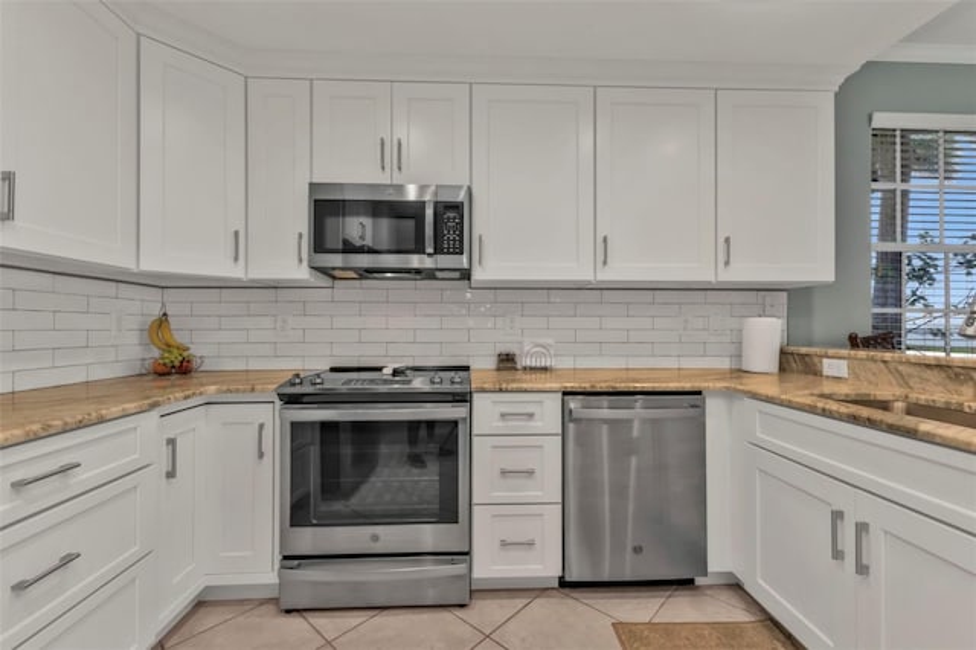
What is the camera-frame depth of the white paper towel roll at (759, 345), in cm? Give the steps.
Opposite edges: (761, 316), (761, 373)
Physical size across the view ≈ 29.9 cm
Apparent size = 373 - 316 = 57 px
Focal length ≈ 450 px
Depth = focal length * physical size / apparent size = 450 * 29.9 / 57 = 236.1 cm
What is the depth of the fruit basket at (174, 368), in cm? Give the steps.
Opposite edges: (147, 367), (202, 363)
Physical size across the view ≈ 27.9 cm
Apparent size = sqrt((202 - 147)^2 + (367 - 363)^2) = 55 px
Depth = focal length * physical size / apparent size = 450 * 27.9 / 55 = 228.3 cm
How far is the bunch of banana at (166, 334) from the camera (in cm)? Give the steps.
Opposite edges: (161, 313), (186, 351)
Physical size across the view ≈ 23.4 cm
Apparent size = sqrt((186 - 161)^2 + (351 - 313)^2) = 45 px
Depth = focal length * physical size / apparent size = 450 * 23.4 / 45 = 234.0 cm
